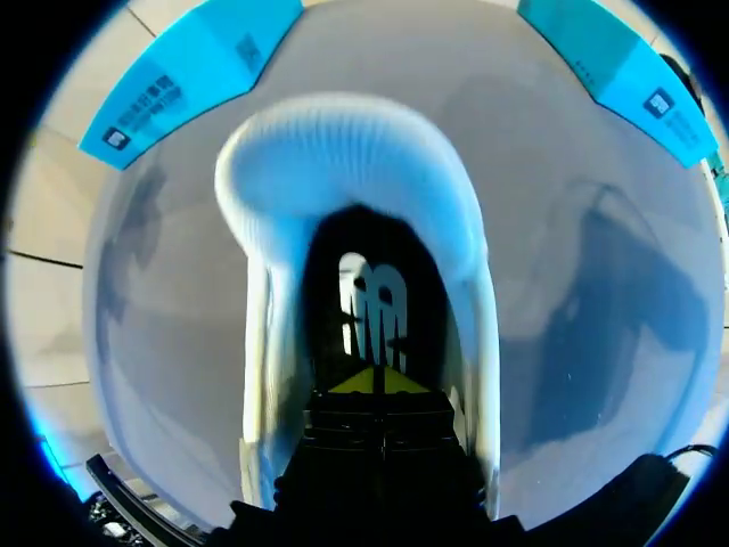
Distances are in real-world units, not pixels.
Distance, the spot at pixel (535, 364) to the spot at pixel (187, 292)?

My estimate is 27.5 centimeters.

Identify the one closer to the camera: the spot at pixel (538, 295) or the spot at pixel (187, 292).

The spot at pixel (538, 295) is the nearer one.

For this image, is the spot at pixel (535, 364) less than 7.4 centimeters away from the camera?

No

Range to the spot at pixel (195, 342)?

Around 15.4 centimeters.

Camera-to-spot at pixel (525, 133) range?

It's roughly 14.1 centimeters from the lens.

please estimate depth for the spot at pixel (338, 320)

Around 10.5 centimeters.

